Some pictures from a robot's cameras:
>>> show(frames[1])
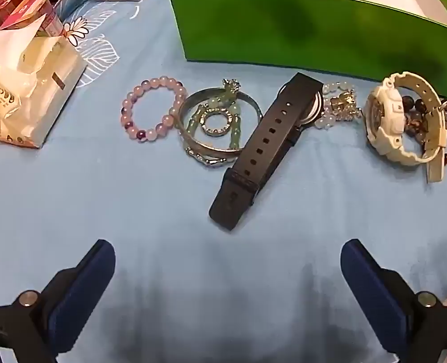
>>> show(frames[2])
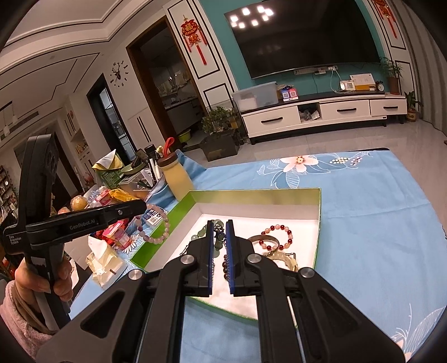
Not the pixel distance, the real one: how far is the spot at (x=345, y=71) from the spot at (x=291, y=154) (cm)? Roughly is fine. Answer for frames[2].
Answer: 128
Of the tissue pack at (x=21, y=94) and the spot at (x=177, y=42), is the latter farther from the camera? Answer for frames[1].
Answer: yes
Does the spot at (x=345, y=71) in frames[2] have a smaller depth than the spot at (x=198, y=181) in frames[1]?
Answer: no
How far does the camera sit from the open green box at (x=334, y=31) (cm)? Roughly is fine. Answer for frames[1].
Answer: 16
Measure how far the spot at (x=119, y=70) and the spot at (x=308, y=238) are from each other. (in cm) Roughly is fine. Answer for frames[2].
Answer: 335
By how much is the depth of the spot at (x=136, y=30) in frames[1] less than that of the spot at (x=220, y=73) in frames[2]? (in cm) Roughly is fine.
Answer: 156
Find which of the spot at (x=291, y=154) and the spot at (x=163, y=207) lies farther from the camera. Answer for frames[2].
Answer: spot at (x=291, y=154)
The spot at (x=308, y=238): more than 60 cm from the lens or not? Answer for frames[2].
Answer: no
